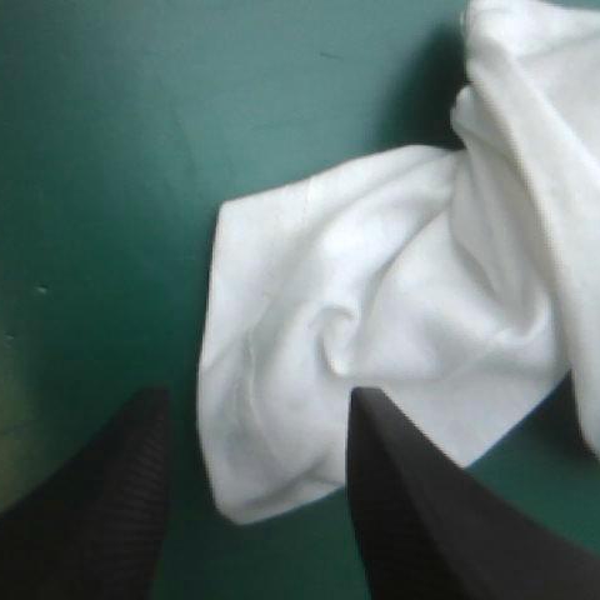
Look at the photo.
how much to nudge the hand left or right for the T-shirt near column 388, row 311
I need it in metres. About 0.026 m right, I think.
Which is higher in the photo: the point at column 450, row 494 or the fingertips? The fingertips are higher in the photo.
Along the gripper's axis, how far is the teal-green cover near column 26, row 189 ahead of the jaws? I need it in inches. I'd say 1.2 in.
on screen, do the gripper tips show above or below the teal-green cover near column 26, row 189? In the image, the gripper tips are below the teal-green cover near column 26, row 189.
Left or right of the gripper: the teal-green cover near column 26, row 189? That's left.
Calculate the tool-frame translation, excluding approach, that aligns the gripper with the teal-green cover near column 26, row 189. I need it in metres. The gripper should go 0.051 m left and 0.041 m up.
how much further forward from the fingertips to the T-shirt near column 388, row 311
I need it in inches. Close to 0.8 in.
